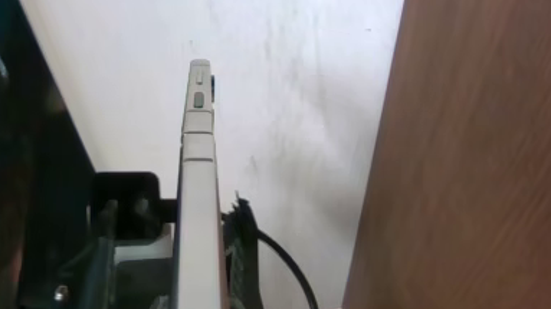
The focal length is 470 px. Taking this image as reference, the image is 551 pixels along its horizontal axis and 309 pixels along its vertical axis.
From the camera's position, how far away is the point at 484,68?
409 mm

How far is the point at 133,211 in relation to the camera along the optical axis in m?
0.27

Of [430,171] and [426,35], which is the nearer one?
[426,35]

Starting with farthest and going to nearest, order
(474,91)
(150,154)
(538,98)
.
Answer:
(150,154) → (474,91) → (538,98)

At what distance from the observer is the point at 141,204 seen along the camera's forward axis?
0.27 m

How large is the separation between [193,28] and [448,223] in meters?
0.33

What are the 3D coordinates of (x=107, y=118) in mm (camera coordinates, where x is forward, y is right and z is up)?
(526, -198, 42)

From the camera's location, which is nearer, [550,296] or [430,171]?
[550,296]

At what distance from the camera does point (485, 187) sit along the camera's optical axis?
0.44 m

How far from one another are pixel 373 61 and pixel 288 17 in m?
0.12

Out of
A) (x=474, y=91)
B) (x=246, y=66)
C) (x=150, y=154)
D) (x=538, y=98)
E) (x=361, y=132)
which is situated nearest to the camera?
(x=538, y=98)

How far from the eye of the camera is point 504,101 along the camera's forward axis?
0.39 metres

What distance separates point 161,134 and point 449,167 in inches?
12.60

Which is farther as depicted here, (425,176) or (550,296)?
(425,176)

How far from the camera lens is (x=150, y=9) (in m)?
0.44

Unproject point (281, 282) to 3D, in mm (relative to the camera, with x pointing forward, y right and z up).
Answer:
(899, 8, -242)

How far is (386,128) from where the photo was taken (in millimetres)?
622

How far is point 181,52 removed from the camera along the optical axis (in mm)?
486

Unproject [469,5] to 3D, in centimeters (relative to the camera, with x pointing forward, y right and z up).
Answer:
(40.8, 15.8, 12.4)

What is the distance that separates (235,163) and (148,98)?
0.530 feet

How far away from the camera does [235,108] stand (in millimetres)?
561

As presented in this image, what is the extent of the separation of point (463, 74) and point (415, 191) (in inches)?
7.25

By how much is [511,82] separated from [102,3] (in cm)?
35.6
